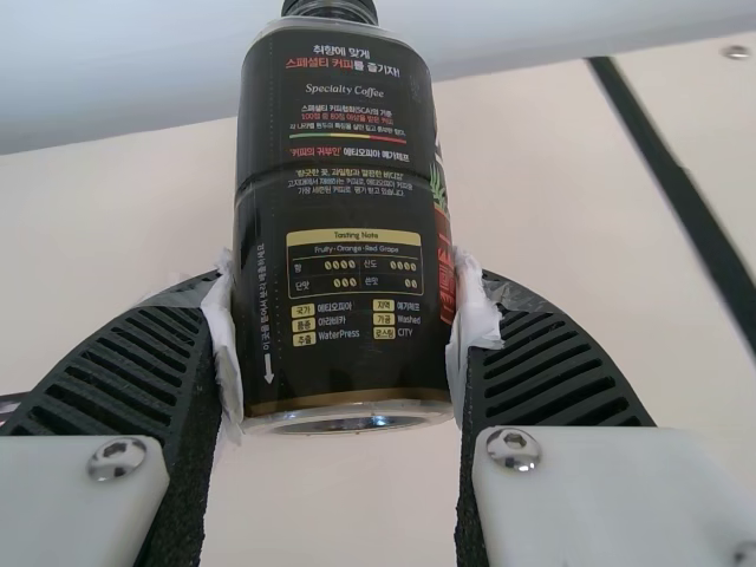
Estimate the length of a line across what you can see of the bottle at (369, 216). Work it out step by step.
Physical size ≈ 5.0 cm
Edge pixels: (235, 216), (448, 216)
Size in the image = 448 - 235 = 213 px
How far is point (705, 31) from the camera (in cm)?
35.8
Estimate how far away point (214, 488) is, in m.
0.213
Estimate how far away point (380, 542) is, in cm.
19.5
